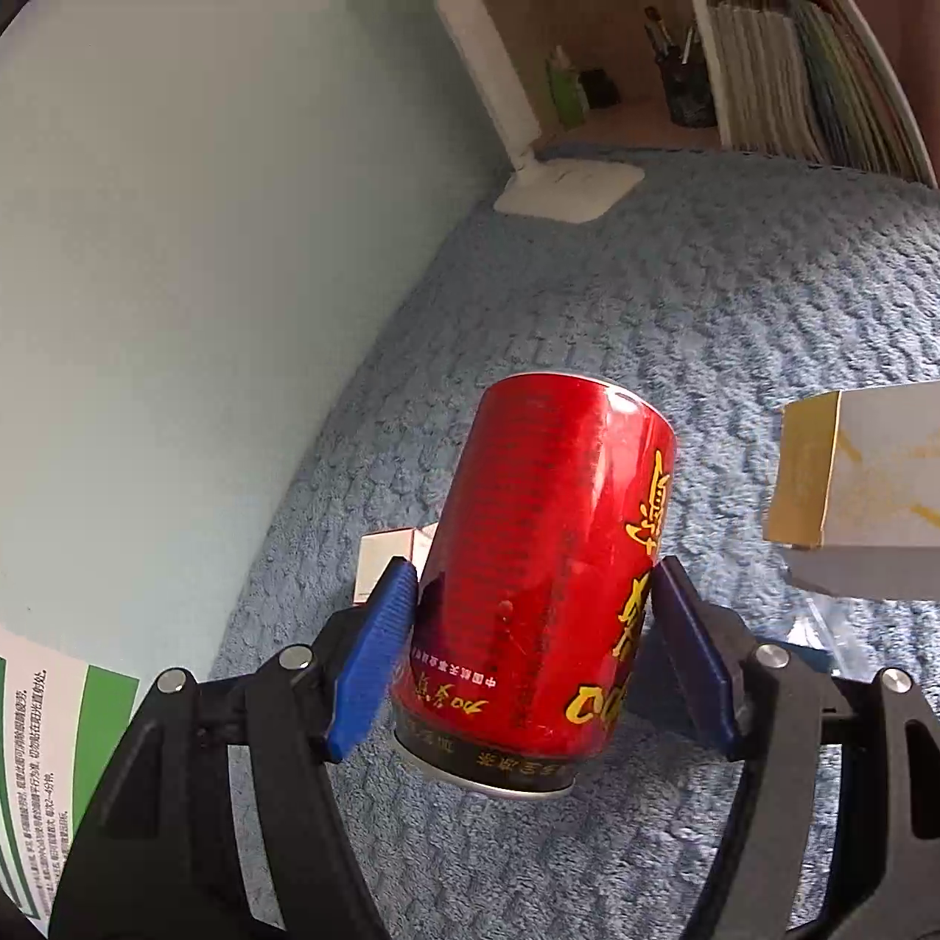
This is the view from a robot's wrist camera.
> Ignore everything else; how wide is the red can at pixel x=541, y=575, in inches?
2.1 inches
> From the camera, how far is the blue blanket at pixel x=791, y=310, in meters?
Maybe 0.277 meters.
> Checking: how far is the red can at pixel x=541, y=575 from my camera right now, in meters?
0.095 meters from the camera.
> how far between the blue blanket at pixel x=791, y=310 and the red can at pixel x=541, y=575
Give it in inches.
The distance is about 11.5 inches.
